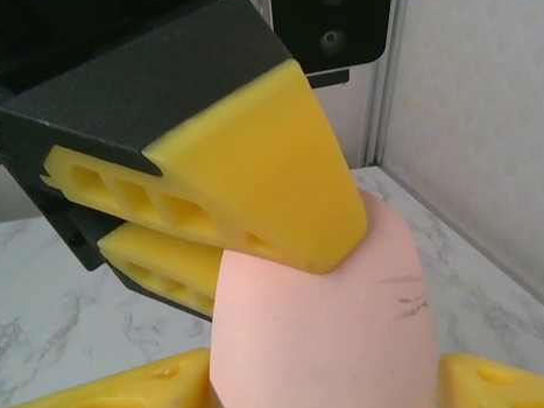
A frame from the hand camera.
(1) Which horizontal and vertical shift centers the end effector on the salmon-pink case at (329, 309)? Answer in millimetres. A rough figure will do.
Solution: left 0 mm; up 18 mm
